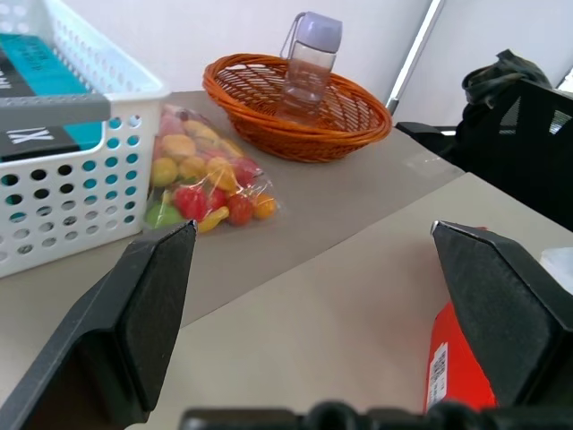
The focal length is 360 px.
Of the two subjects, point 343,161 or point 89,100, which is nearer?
point 89,100

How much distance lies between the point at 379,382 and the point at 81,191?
0.23 meters

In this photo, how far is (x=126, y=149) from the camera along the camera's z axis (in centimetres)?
21.8

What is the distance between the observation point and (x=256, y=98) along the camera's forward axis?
531 millimetres

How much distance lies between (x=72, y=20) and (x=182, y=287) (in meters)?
0.31

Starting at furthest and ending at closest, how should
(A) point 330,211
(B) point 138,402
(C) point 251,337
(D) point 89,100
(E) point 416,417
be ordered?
(A) point 330,211 → (C) point 251,337 → (D) point 89,100 → (B) point 138,402 → (E) point 416,417

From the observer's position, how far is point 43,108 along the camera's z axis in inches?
6.52

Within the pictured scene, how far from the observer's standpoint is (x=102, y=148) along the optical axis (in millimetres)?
205

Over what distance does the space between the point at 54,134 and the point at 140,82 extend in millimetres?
62

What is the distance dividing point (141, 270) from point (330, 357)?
0.20 metres

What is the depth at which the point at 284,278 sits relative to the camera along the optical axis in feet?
0.95

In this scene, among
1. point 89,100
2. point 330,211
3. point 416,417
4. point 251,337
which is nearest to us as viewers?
point 416,417

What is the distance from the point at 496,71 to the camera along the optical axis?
0.94 metres

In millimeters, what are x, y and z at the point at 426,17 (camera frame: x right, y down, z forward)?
(356, -506, 898)

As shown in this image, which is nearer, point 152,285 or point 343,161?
point 152,285

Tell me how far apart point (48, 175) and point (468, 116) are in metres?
1.09

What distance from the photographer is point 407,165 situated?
1.770ft

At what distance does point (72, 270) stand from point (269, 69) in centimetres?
40.9

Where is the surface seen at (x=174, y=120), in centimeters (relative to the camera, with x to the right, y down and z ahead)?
(-10.8, -9.1, 34.0)

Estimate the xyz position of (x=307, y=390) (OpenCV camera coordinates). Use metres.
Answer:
(0.013, 0.108, 0.218)

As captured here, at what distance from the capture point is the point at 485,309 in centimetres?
7.8

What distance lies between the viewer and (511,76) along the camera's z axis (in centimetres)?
89.6
